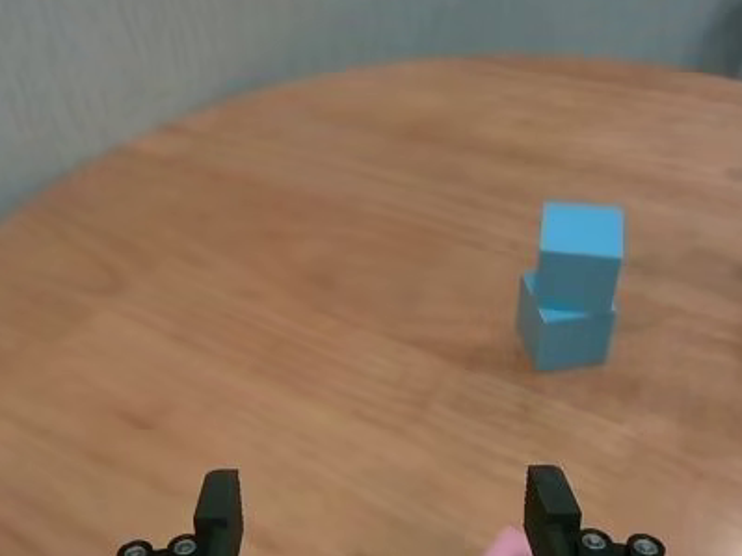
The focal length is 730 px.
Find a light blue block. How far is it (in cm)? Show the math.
Pixel: (579, 261)
Edges: (575, 311), (585, 204)
Apparent span = √((585 − 575)² + (311 − 204)²) = 107 px
Physical span ≈ 4.2 cm
Distance = focal length × physical span / apparent span = 730 × 4.2 / 107 = 28.7 cm
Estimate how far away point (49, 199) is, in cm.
43.7
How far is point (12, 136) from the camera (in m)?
0.428
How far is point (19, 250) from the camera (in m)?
0.401
